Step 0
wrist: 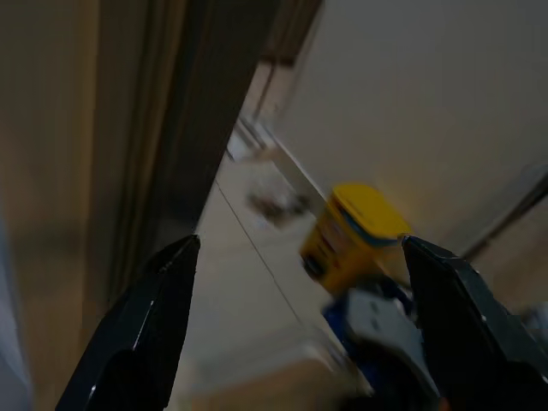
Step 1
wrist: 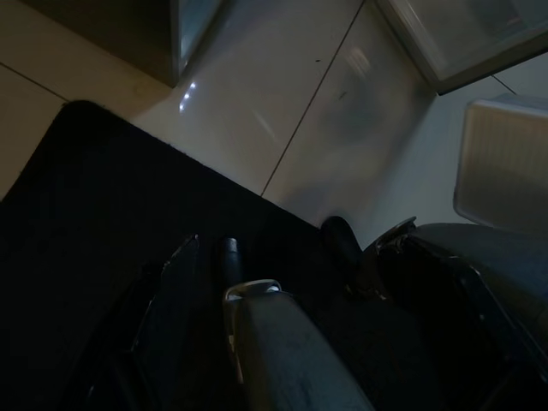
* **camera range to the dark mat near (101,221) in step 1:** 60.4 centimetres
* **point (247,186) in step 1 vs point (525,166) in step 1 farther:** point (247,186) in step 1
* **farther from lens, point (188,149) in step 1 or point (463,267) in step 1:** point (188,149) in step 1
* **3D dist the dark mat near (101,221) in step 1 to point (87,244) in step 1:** 4.4 centimetres
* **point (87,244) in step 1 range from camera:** 59.6 centimetres
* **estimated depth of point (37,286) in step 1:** 57.0 centimetres
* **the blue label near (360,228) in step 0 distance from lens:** 88.0 centimetres
